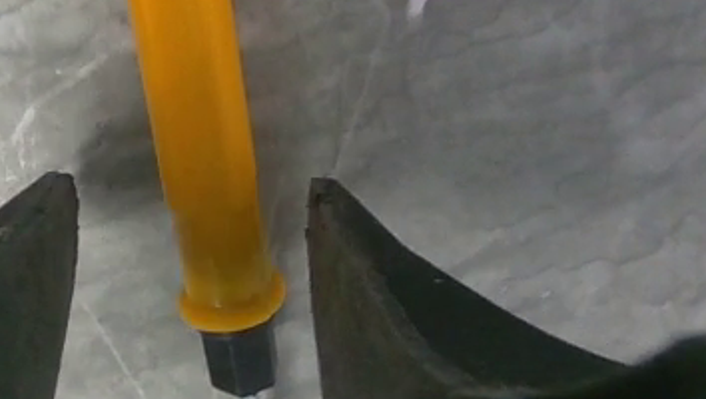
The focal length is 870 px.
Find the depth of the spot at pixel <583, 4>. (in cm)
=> It's about 15.0 cm away.
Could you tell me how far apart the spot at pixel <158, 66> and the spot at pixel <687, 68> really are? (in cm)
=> About 9.2 cm.
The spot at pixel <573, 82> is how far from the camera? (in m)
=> Its depth is about 0.157 m.
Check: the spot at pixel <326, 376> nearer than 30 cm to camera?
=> yes
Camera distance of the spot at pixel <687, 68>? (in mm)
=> Its depth is about 159 mm.
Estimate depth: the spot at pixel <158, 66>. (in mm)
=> I'd estimate 130 mm.
